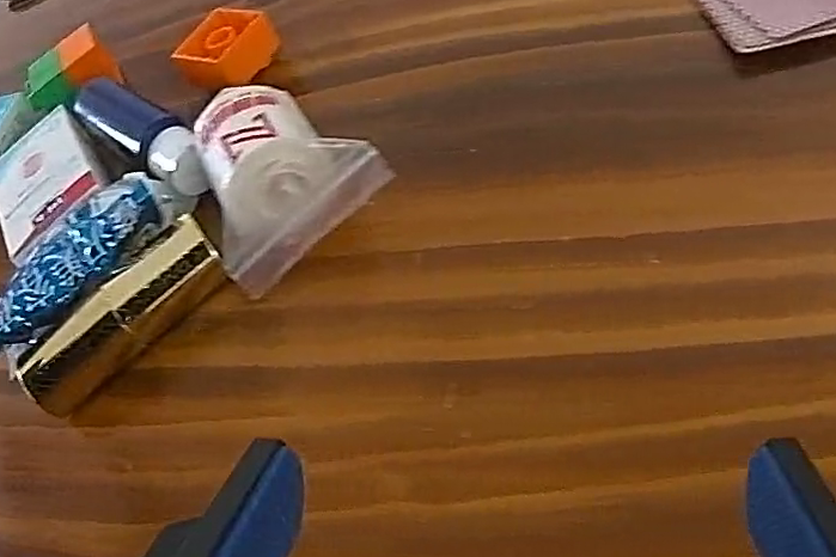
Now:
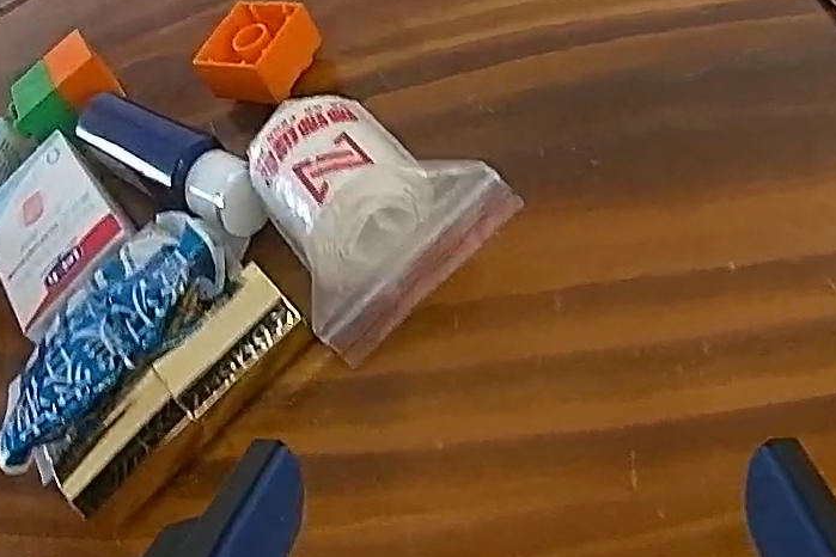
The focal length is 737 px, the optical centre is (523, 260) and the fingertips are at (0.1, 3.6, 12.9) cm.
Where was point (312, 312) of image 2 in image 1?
[225, 253]
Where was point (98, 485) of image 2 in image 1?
[47, 373]
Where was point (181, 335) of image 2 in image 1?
[126, 264]
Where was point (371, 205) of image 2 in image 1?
[275, 170]
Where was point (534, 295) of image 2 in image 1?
[400, 252]
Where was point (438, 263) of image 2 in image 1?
[323, 220]
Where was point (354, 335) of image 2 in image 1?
[256, 274]
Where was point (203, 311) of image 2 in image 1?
[146, 247]
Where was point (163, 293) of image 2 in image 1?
[115, 229]
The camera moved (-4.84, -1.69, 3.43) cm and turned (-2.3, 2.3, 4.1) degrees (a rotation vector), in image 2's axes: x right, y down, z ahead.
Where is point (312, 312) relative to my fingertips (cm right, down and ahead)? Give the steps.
In image 1: (225, 253)
Lens distortion: too large to triangulate
Estimated depth ≈ 17.4 cm
Right of the camera = (x - centre x) * depth / focal length = (312 - 523) * 17.4 / 737 = -5.0 cm
Down from the camera = (y - centre y) * depth / focal length = (312 - 260) * 17.4 / 737 = 1.2 cm
Offset = (right, down, depth) - fingertips = (-5.0, 1.2, 17.4) - (0.1, 3.6, 12.9) = (-5.1, -2.4, 4.5) cm
Would closing now pinch that exact spot? no
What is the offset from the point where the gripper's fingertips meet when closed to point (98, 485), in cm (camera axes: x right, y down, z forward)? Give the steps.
In image 1: (47, 373)
Lens distortion: noticeable, but triangulation still works here
Corrected for the turn = (47, 373) rotated by (2.3, -2.3, -4.1) degrees = (16, 381)
Disparity in y = 381 - 485 = -104 px
Pixels from centre = 381 - 260 = 121 px
Depth = (focal length * move down - pixels from centre * move ahead) / disparity = (737 * (-1.69) - 121 * 3.43) / (-104) = (-1245.53 - 415.03) / (-104) = -1660.56 / (-104) = 16.0 cm
Right of the camera ≈ -10.9 cm
Down from the camera ≈ 5.8 cm
Offset = (right, down, depth) - fingertips = (-10.9, 5.8, 16.0) - (0.1, 3.6, 12.9) = (-11.0, 2.2, 3.1) cm
Would closing now pinch that exact spot? no
